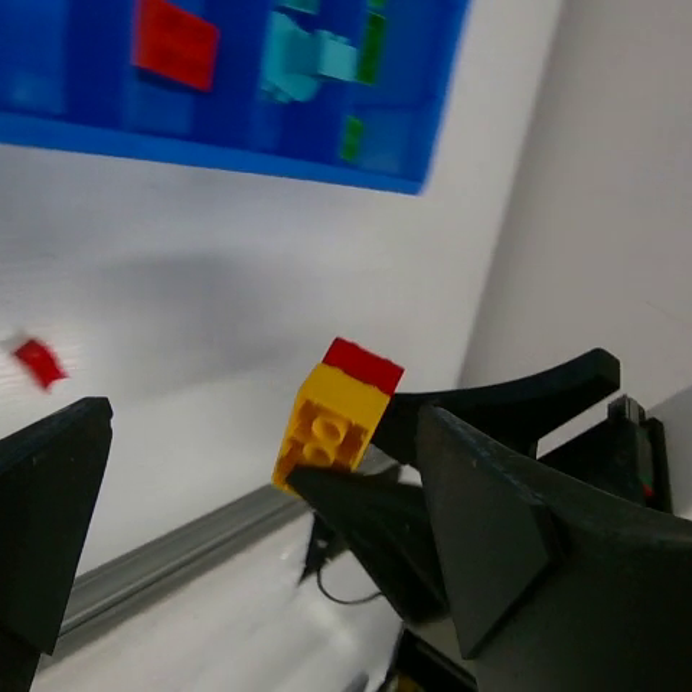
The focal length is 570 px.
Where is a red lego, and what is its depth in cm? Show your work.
Location: (364, 366)
Opposite edges: (329, 348), (397, 382)
Apparent size = √((397 - 329)² + (382 - 348)²) = 76 px
Real size ≈ 3.1 cm
Depth = focal length · real size / apparent size = 570 · 3.1 / 76 = 23.2 cm
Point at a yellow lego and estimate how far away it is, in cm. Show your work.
Location: (338, 410)
Opposite edges: (290, 419), (363, 454)
Apparent size = √((363 - 290)² + (454 - 419)²) = 81 px
Real size ≈ 3.1 cm
Depth = focal length · real size / apparent size = 570 · 3.1 / 81 = 21.8 cm
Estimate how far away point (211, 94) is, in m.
0.324
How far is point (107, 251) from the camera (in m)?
0.339
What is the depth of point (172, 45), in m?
0.277
